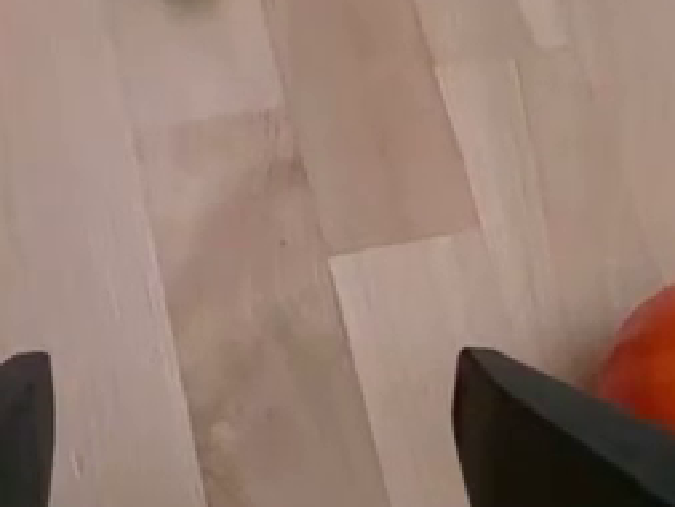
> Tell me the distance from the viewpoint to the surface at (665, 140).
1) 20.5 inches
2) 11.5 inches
2) 11.5 inches
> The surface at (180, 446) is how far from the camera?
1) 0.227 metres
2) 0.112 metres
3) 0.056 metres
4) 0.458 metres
1) 0.227 metres
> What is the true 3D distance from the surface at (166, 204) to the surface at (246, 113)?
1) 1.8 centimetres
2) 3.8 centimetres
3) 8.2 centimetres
2) 3.8 centimetres
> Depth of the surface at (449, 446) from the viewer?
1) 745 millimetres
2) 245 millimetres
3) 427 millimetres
2) 245 millimetres
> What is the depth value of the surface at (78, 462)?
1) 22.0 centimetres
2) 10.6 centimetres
1) 22.0 centimetres
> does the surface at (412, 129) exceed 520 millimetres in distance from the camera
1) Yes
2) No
2) No
